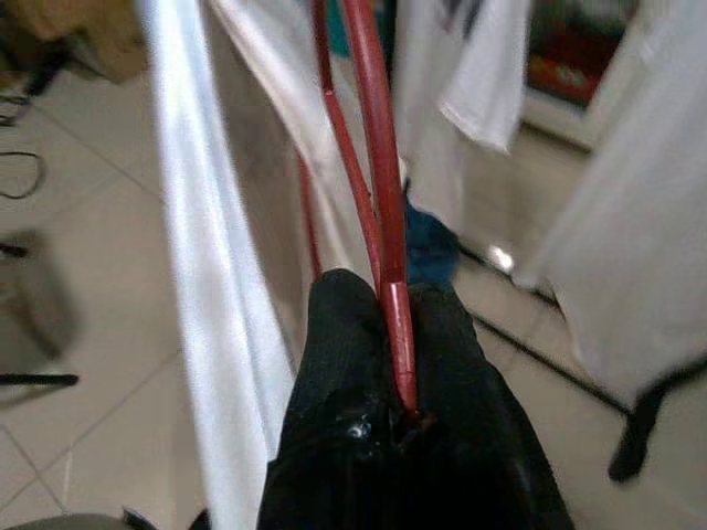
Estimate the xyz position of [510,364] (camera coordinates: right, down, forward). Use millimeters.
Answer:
(318, 212, 900)

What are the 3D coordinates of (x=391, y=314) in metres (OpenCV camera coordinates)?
(0.006, 0.009, 0.072)

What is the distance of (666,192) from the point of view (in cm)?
62.5

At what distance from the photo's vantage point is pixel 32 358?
3.024 ft

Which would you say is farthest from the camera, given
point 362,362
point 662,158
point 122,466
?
point 122,466

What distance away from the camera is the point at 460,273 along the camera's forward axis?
40.74 inches

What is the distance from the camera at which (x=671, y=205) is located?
62.0 centimetres

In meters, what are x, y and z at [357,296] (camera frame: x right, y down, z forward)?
(0.001, 0.006, 0.079)

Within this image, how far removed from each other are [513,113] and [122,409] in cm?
86.0

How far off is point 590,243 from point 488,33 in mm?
485

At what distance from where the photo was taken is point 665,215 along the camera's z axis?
634mm

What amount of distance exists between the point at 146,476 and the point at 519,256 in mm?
915

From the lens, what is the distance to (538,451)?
0.202 feet

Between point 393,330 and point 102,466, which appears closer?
point 393,330

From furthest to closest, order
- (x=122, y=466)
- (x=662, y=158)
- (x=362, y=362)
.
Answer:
(x=122, y=466) → (x=662, y=158) → (x=362, y=362)

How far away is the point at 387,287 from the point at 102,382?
3.249 feet

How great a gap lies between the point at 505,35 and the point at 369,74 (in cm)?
47.4

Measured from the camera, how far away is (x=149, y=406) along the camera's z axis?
0.86m

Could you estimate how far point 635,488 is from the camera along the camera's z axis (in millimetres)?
794

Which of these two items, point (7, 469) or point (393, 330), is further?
point (7, 469)

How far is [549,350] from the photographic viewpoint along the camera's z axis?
0.92 m

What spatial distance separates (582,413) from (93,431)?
0.94 m
